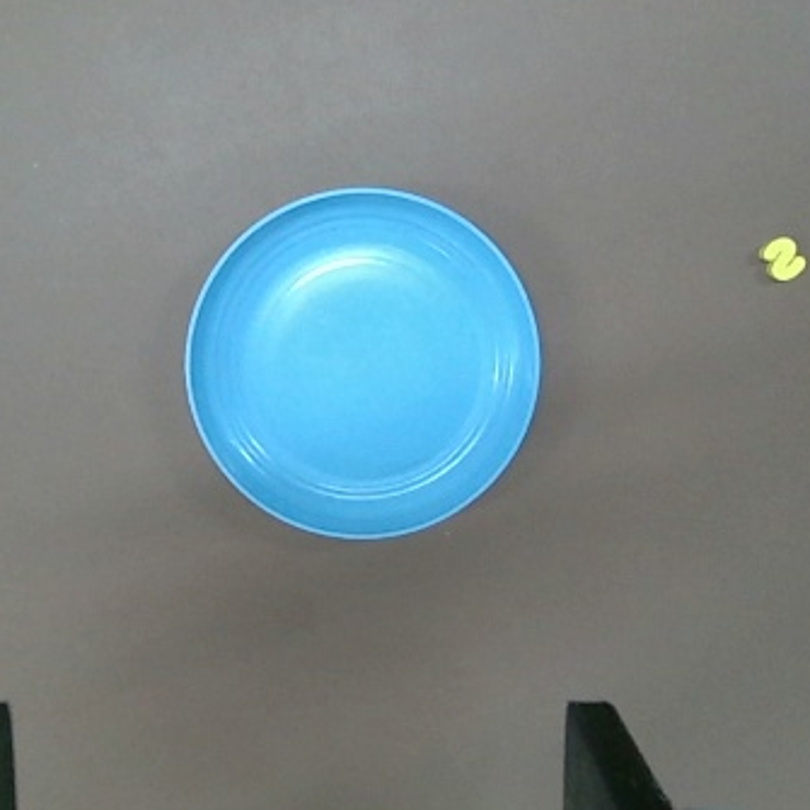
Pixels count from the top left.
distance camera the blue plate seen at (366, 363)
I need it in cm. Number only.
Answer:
54.0
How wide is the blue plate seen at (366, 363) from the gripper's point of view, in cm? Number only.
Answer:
19.8
